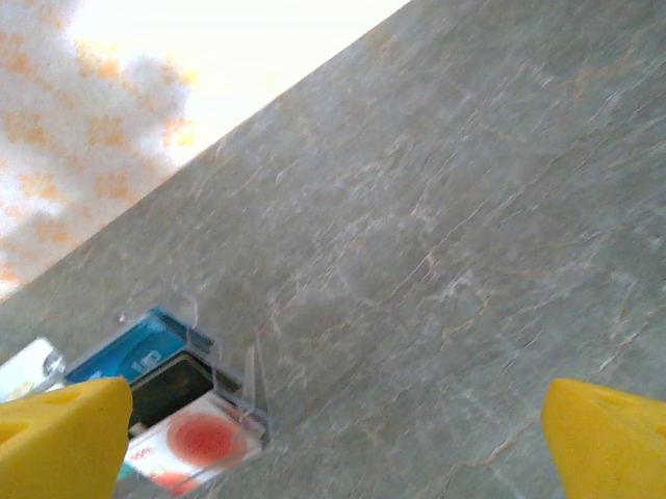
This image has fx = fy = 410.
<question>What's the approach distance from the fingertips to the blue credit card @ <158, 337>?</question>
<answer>~14.6 cm.</answer>
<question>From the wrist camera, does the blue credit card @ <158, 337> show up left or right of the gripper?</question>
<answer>Left.</answer>
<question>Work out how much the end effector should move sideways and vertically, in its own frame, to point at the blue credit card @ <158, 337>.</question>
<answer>Left by 11.9 cm and down by 9.9 cm.</answer>
